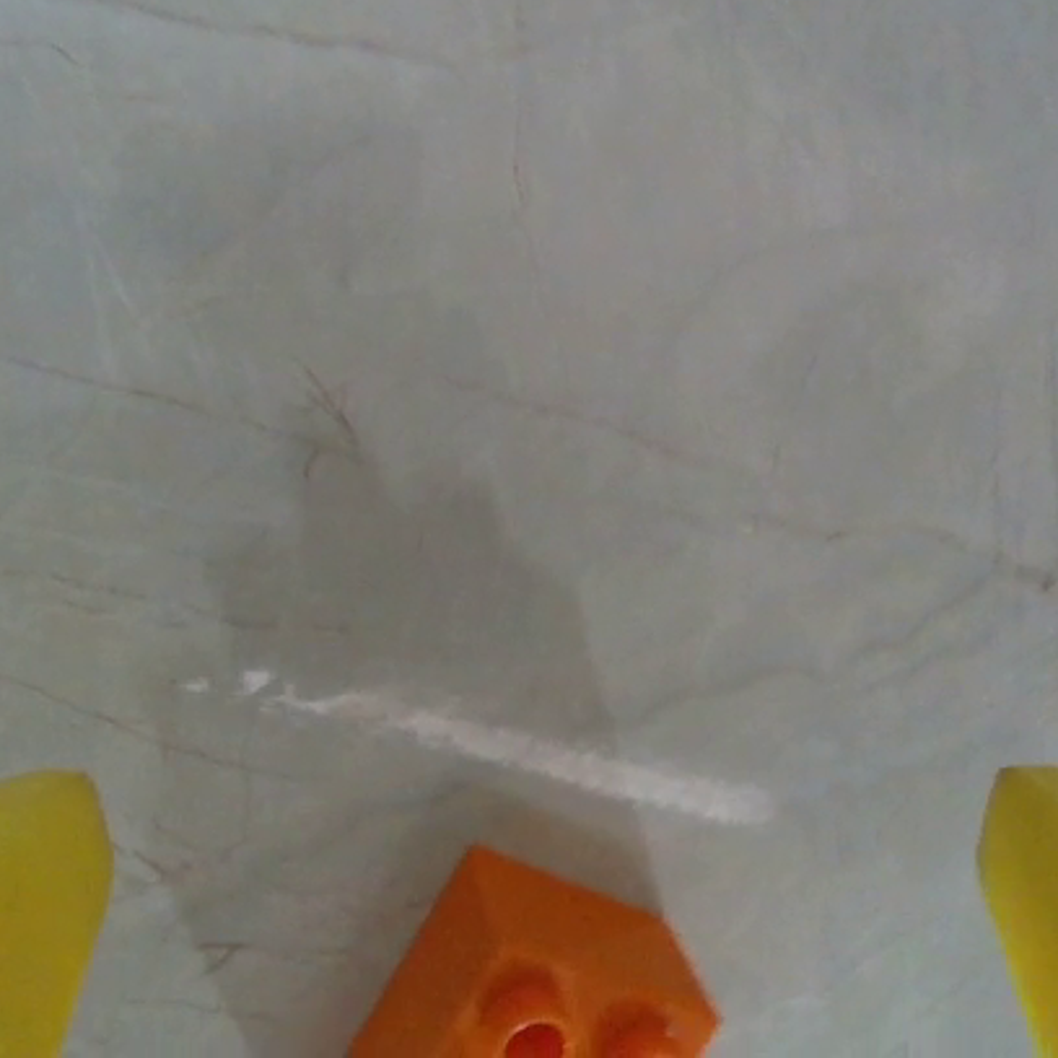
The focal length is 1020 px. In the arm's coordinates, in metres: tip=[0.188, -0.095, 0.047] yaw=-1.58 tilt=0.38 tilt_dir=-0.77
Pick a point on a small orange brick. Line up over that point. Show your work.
Small orange brick: pixel (530, 965)
Where the gripper would land: (467, 679)
Error right in the picture ≈ 0.003 m
Error up in the picture ≈ -0.028 m
Picture right, in the arm's axes = (cos(yaw), sin(yaw)) = (cos(-1.58), sin(-1.58)) = (-0.009, -1.000)
Picture up, in the arm's axes = (-sin(yaw), cos(yaw)) = (1.000, -0.009)
Move = error right × picture right + error up × picture up = 0.003 × (-0.009, -1.000) + (-0.028) × (1.000, -0.009) = (-0.028, -0.003) m
Goal = tip + move = (0.188, -0.095) + (-0.028, -0.003) = (0.160, -0.098) m
Length of the move = √((-0.028)² + (-0.003)²) = 0.028 m
Lined up already (within 0.02 m)? 0.028 ≥ 0.02, so no
